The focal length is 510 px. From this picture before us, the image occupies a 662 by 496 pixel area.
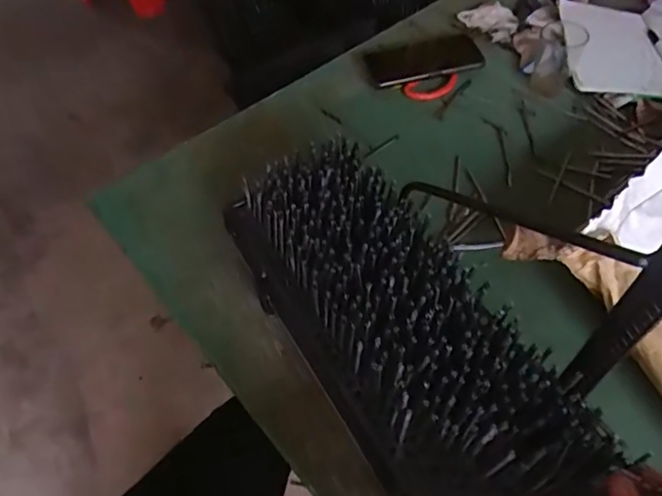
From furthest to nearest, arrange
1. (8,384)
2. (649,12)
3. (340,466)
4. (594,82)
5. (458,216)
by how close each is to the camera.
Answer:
(8,384) > (649,12) > (594,82) > (458,216) > (340,466)

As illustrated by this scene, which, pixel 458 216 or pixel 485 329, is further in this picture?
pixel 458 216

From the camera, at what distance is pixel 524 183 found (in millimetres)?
612

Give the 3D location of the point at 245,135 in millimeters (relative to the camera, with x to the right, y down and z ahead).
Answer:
(-115, -152, 690)

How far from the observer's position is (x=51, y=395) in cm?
110.8

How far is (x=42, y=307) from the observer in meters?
1.372

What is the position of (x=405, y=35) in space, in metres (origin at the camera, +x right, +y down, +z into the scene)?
(0.120, -0.340, 0.817)

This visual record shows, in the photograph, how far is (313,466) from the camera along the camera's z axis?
440mm

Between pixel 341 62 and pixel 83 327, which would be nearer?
pixel 341 62

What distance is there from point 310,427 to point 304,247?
6.51 inches

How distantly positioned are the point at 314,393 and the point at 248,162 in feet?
1.099

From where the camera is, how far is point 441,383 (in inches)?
13.46

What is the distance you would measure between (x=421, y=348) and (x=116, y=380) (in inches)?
39.29

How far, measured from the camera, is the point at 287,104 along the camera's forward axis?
0.708 metres

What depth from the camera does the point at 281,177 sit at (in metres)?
0.467

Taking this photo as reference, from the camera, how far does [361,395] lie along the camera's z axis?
385 millimetres

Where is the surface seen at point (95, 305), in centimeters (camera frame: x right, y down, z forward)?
(-64.1, 15.6, 139.1)

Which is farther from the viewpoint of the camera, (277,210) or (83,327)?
(83,327)

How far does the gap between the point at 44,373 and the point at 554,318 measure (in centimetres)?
108.9

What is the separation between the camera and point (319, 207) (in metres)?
0.442

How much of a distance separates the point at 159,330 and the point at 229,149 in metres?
0.663

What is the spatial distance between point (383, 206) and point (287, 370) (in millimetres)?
182

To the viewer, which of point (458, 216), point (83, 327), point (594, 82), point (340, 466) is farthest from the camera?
point (83, 327)
